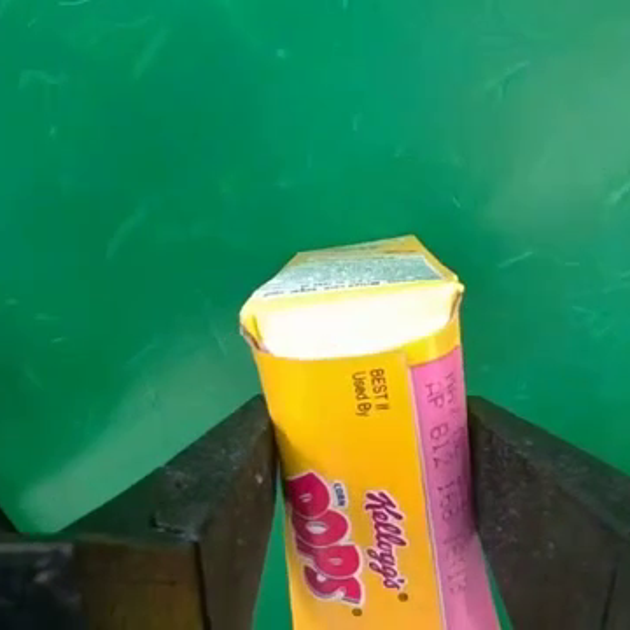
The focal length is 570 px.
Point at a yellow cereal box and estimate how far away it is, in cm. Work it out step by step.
Pixel: (350, 324)
Edges: (280, 450), (466, 431)
Size in pixels = √((466 - 280)² + (450 - 431)²) = 187 px
Physical size ≈ 3.0 cm
Distance from the camera = focal length × physical size / size in pixels = 570 × 3.0 / 187 = 9.1 cm
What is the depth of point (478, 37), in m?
0.188
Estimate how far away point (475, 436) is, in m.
0.095
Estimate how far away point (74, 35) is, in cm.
18.9
